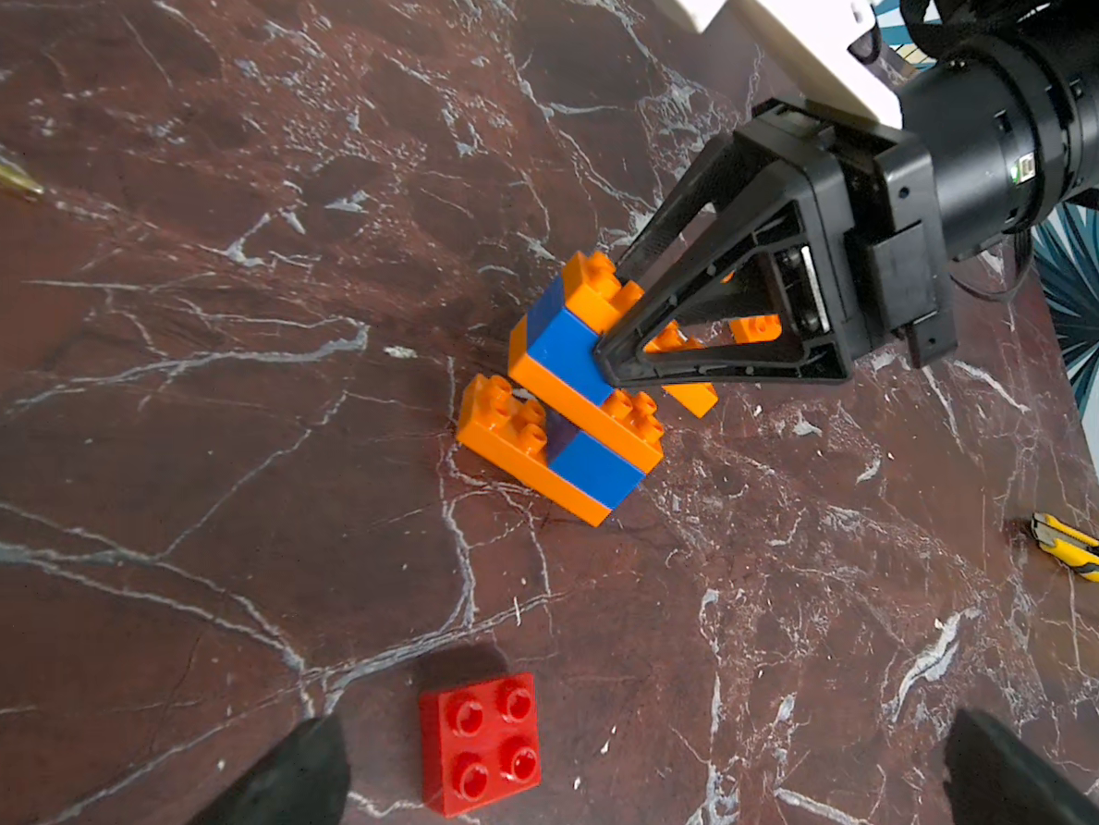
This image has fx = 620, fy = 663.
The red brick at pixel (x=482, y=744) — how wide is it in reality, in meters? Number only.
0.035

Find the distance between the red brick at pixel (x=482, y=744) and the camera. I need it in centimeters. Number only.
19.1

